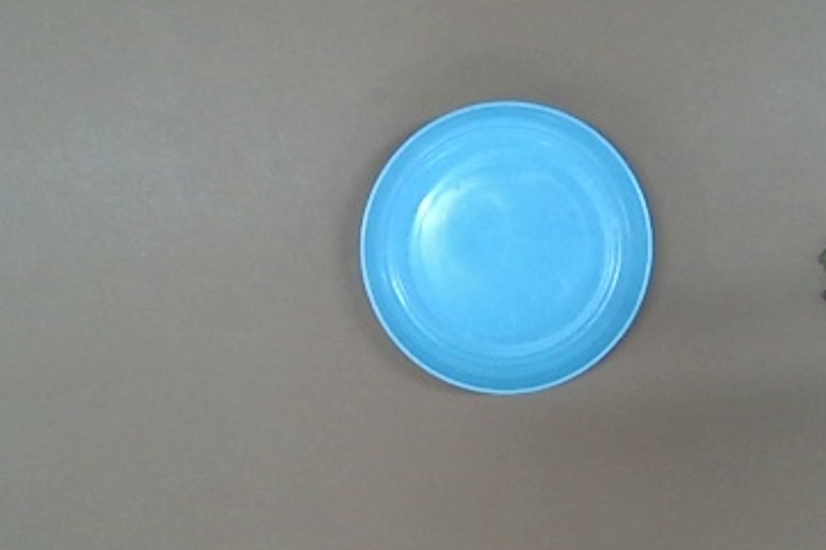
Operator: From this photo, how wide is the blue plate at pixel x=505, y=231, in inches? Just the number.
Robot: 7.8
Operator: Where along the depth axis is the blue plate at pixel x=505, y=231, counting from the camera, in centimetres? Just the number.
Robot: 62.3
